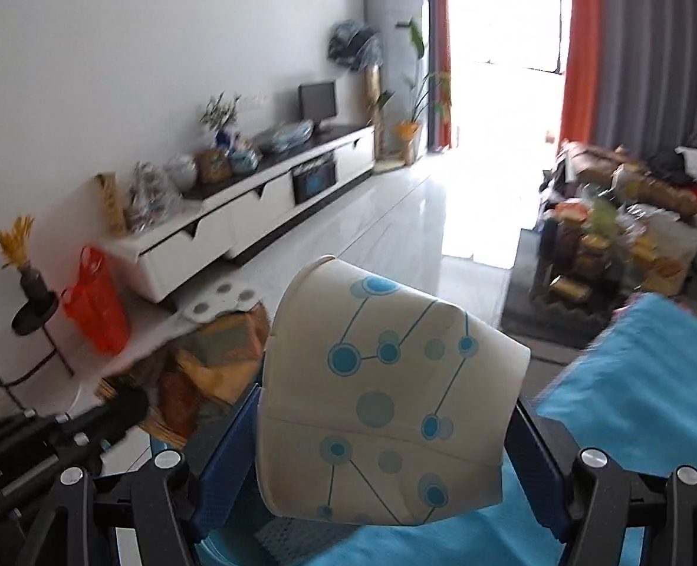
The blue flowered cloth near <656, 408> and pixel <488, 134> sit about three hundred seventy-nine centimetres from each other.
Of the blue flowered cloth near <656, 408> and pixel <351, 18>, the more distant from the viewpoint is pixel <351, 18>.
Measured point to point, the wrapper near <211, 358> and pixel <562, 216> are one hundred one centimetres apart.
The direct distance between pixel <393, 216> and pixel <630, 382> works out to two hundred eleven centimetres.
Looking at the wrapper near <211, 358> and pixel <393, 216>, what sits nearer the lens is the wrapper near <211, 358>.
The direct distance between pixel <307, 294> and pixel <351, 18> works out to three hundred forty centimetres.
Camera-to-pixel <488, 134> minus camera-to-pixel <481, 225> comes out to one hundred twenty-seven centimetres.
